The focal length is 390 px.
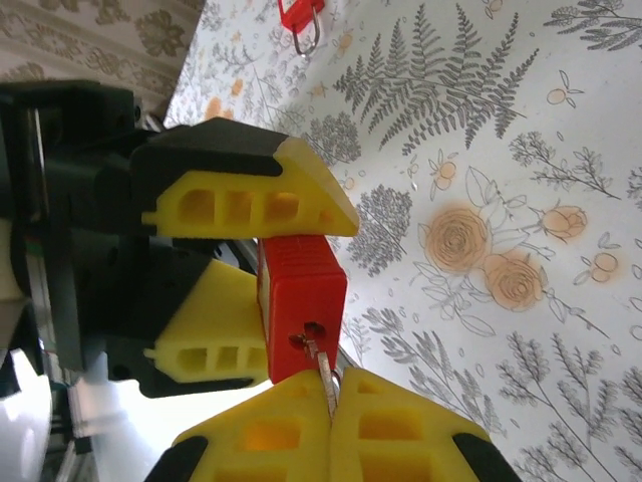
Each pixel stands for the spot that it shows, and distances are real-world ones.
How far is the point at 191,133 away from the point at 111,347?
7.3cm

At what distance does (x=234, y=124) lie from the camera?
0.136 m

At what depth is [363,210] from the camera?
28.6cm

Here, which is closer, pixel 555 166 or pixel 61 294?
pixel 61 294

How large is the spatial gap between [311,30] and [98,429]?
686 mm

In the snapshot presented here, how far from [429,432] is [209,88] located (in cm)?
51.0

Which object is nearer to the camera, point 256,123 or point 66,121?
point 66,121

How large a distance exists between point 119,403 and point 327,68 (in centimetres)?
56.3

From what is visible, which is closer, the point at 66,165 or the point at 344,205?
the point at 66,165

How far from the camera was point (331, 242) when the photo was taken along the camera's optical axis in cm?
30.6

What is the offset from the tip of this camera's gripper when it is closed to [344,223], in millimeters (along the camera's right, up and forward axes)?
(5, 41, 33)

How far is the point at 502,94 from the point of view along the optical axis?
22.1 centimetres

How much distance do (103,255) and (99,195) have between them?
0.103 feet

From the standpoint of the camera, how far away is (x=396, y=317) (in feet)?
0.835

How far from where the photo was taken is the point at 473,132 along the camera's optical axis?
0.231 metres

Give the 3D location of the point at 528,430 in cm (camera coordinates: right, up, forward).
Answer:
(10.1, -9.4, 19.2)

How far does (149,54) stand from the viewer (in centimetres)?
60.2

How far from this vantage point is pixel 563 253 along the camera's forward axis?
190mm

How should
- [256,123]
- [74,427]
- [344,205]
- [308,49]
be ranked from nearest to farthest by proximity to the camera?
1. [344,205]
2. [308,49]
3. [256,123]
4. [74,427]

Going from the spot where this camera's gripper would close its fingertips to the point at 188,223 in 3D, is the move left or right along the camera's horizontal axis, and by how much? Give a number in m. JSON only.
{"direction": "left", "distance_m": 0.039}

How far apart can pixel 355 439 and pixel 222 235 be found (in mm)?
70

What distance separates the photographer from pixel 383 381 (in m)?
0.083

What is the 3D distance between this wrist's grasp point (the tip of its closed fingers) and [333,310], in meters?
0.024

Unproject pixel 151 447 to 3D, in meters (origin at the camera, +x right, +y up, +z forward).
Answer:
(-0.218, -0.262, 0.491)

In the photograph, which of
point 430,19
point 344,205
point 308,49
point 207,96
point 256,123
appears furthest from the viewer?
point 207,96

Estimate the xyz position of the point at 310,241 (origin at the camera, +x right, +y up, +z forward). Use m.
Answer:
(-0.004, 0.000, 0.122)

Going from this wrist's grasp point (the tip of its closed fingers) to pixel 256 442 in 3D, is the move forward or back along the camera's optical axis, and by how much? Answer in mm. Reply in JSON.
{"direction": "back", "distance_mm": 22}
